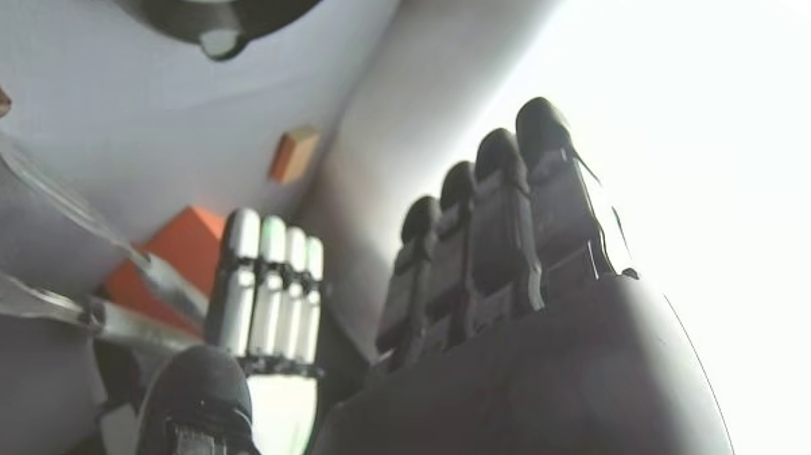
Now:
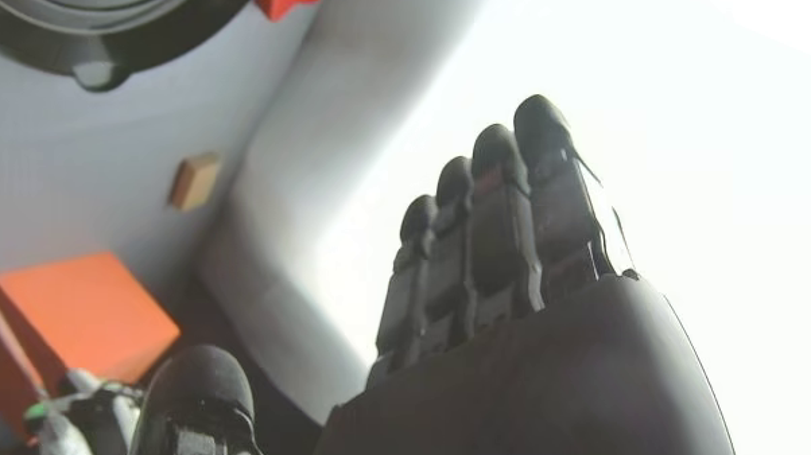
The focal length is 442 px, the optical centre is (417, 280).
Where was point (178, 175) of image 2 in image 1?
[279, 148]
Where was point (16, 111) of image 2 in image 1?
[148, 82]
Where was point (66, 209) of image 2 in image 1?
[185, 180]
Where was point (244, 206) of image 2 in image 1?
[336, 179]
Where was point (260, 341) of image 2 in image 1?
[348, 312]
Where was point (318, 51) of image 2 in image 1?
[415, 14]
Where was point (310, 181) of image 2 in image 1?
[401, 151]
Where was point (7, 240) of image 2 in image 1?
[135, 209]
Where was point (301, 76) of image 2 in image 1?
[396, 42]
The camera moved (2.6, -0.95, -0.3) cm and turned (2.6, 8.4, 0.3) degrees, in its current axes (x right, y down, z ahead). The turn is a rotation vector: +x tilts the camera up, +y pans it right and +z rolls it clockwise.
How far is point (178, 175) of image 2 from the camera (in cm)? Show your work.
Match in image 1: (279, 148)
Lens distortion: small
Without the rotation = (279, 148) rotated by (-2.6, -8.4, -0.3) degrees = (206, 163)
Disparity in x = 206 - 178 = 28 px
Pixels from centre = 206 - 417 = -211 px
Depth = (focal length * move right - pixels from centre * move ahead) / disparity = (442 * 2.6 - (-211) * (-0.3)) / 28 = (1149.2 - 63.3) / 28 = 1085.9 / 28 = 38.8 cm
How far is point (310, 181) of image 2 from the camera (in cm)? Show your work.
Match in image 1: (401, 151)
Lens distortion: small
Without the rotation = (401, 151) rotated by (-2.6, -8.4, -0.3) degrees = (335, 171)
Disparity in x = 335 - 310 = 25 px
Pixels from centre = 335 - 417 = -82 px
Depth = (focal length * move right - pixels from centre * move ahead) / disparity = (442 * 2.6 - (-82) * (-0.3)) / 25 = (1149.2 - 24.6) / 25 = 1124.6 / 25 = 45.0 cm
